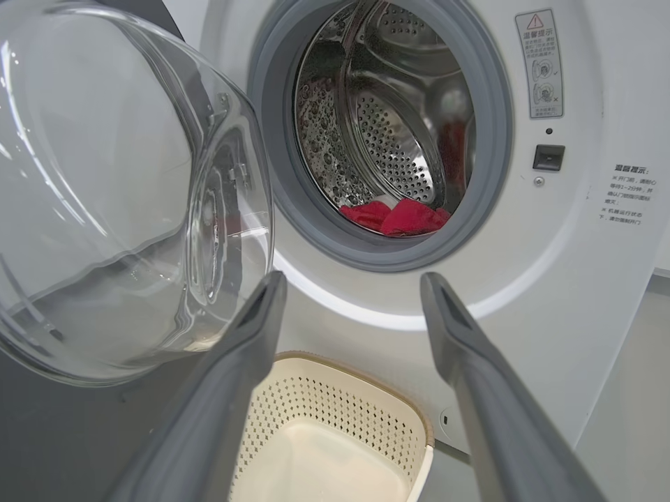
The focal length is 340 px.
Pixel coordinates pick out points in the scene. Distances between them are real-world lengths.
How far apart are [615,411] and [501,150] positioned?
0.529 meters

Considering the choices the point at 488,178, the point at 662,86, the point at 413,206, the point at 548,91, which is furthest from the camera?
the point at 413,206

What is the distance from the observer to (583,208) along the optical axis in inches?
10.46

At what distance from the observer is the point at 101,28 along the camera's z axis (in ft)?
0.724

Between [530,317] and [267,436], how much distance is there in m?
0.424

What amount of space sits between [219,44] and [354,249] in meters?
0.287

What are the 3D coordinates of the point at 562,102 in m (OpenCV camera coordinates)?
(0.170, -0.111, 0.259)

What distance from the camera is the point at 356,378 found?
483 mm

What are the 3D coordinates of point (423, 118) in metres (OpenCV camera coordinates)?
(0.170, -0.254, 0.672)

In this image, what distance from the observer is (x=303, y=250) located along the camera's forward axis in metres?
0.489

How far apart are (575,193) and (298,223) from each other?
314 millimetres

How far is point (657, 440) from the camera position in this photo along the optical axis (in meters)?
0.477

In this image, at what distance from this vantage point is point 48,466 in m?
0.188

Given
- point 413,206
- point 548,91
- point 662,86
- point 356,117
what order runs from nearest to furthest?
1. point 662,86
2. point 548,91
3. point 413,206
4. point 356,117

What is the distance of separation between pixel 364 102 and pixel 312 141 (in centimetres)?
15.6

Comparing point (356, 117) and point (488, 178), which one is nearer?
point (488, 178)

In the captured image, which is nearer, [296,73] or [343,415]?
[296,73]

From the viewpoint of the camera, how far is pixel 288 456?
51.4cm

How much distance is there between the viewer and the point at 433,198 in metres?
0.722

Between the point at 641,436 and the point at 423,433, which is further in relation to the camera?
the point at 641,436

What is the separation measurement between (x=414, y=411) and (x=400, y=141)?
52.8 centimetres

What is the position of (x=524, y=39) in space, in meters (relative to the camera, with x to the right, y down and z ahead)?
(0.139, -0.155, 0.256)

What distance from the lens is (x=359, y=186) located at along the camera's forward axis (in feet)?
2.460
